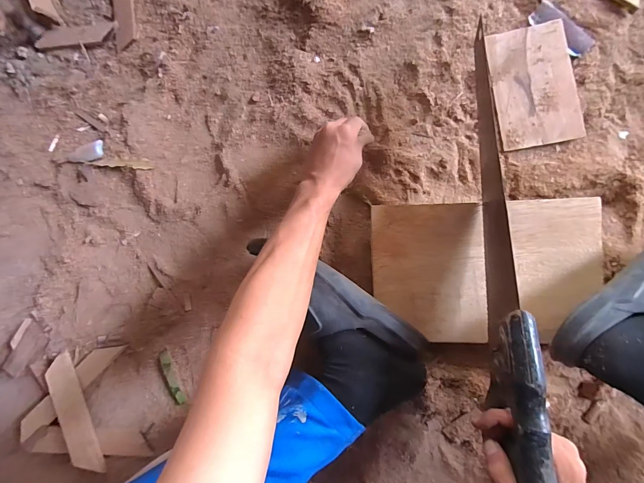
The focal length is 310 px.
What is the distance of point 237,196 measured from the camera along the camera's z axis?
521 mm

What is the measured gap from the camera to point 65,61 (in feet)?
1.950

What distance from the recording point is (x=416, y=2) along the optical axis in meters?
0.507

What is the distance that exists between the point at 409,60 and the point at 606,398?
1.858 ft

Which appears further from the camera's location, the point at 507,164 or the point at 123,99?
the point at 123,99

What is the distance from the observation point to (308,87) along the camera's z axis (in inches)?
20.39

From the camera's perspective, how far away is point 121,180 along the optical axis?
1.811 ft

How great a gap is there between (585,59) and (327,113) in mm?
402

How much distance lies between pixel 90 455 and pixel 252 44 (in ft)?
2.346

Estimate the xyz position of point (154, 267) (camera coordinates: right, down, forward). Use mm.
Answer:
(-288, 44, 535)

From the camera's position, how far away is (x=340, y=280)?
1.246ft

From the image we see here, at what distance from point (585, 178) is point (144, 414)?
75.4 cm

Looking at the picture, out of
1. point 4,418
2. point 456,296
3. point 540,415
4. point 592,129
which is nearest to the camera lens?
point 540,415

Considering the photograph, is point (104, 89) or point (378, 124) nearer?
point (378, 124)

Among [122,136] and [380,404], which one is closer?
[380,404]

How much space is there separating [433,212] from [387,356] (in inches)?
7.92

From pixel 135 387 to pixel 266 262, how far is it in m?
0.374

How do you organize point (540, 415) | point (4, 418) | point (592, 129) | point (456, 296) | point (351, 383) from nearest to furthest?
point (540, 415)
point (351, 383)
point (456, 296)
point (592, 129)
point (4, 418)

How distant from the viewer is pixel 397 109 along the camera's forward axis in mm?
509

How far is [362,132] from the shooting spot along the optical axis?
1.484ft

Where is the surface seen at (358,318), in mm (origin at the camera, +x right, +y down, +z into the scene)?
(43, 90, 365)

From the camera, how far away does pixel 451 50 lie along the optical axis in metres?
0.498

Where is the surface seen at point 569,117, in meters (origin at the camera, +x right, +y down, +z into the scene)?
(0.365, -0.184, 0.460)
